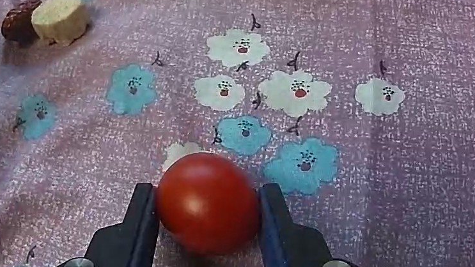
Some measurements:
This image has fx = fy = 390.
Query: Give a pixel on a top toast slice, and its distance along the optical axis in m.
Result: I don't see a top toast slice.
